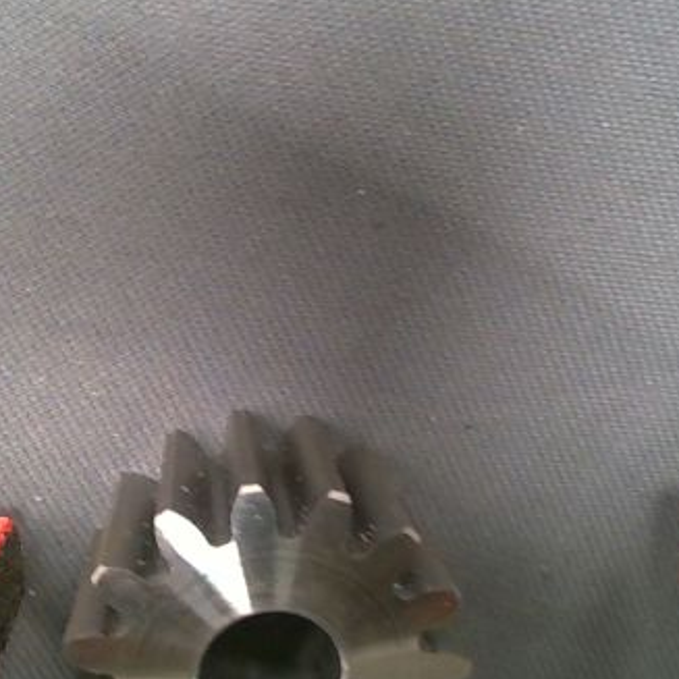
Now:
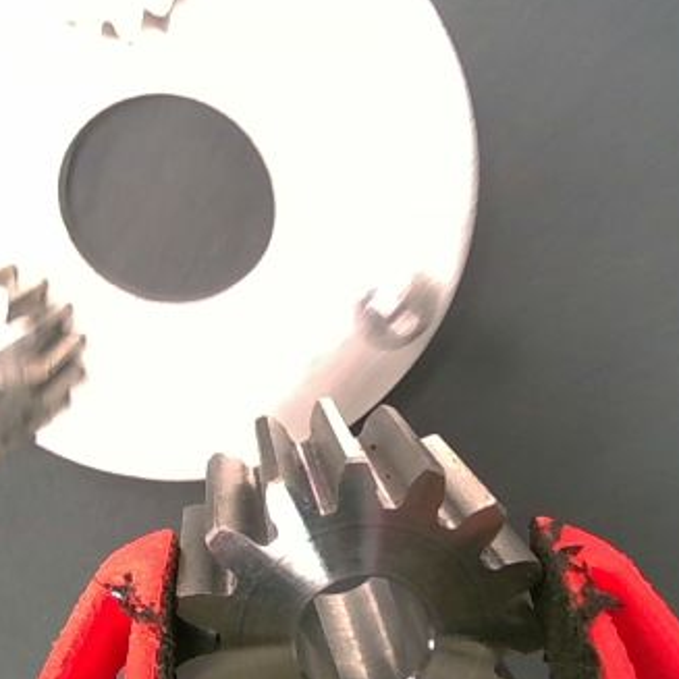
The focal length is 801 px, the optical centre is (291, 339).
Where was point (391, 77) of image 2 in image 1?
out of view
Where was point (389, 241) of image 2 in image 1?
out of view
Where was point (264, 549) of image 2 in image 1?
moved
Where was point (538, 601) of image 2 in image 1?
on the gripper
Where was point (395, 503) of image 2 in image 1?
moved
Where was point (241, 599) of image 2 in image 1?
moved
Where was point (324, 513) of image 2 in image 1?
moved
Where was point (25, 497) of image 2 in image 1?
out of view
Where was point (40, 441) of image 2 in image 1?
out of view
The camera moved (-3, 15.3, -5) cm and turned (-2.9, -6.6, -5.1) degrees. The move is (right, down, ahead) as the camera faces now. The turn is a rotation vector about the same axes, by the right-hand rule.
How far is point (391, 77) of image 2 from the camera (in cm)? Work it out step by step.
In image 1: out of view, so can't triangulate
Estimated depth ≈ 17.7 cm
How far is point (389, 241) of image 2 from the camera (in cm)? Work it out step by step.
In image 1: out of view, so can't triangulate
Estimated depth ≈ 18.4 cm
